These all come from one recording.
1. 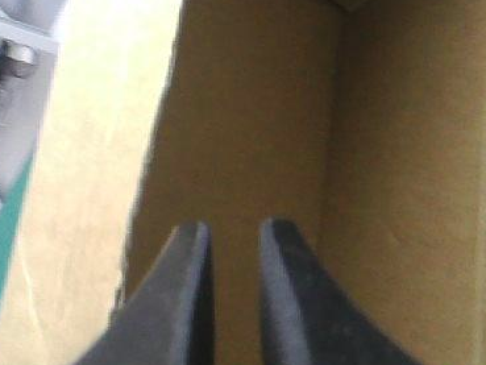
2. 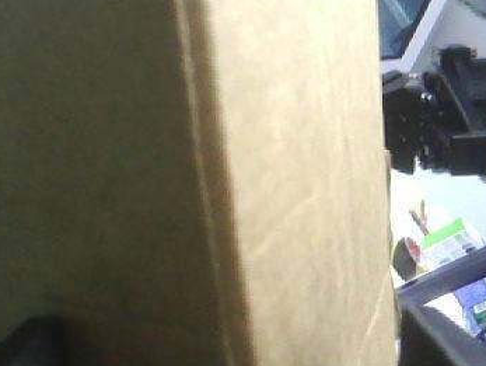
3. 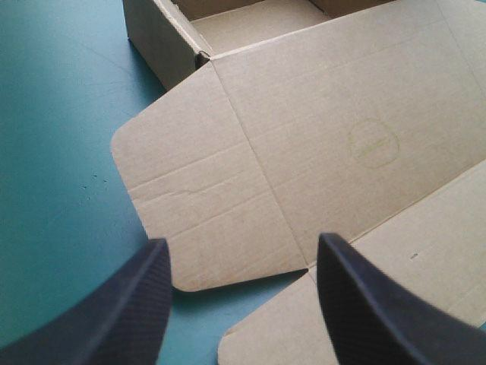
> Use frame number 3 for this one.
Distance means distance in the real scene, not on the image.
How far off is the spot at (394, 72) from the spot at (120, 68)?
Approx. 0.3 metres
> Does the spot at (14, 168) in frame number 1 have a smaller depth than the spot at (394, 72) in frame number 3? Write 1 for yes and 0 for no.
0
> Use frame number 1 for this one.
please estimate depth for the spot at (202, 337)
Approx. 0.1 metres
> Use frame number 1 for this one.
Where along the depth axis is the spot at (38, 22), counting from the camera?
Approx. 2.7 metres
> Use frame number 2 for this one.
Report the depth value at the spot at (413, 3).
Approx. 3.8 metres
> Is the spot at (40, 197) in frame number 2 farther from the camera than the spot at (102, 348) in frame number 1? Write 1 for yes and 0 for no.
1
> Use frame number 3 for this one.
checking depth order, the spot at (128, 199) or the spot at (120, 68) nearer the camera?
The spot at (128, 199)
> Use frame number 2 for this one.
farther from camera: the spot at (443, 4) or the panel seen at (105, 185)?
The spot at (443, 4)
